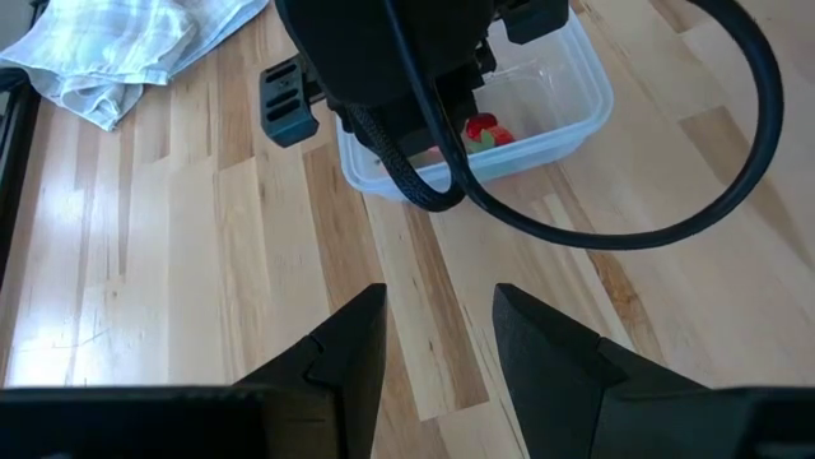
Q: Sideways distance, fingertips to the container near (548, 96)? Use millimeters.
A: 92 mm to the right, more or less.
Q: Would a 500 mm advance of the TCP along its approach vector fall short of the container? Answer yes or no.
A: No
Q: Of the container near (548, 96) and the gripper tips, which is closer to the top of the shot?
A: The container near (548, 96) is nearer the top of the shot than the gripper tips.
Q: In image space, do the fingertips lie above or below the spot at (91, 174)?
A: The fingertips appear below the spot at (91, 174) in the picture.
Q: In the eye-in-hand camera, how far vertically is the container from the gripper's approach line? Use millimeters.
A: It's 47 mm up.
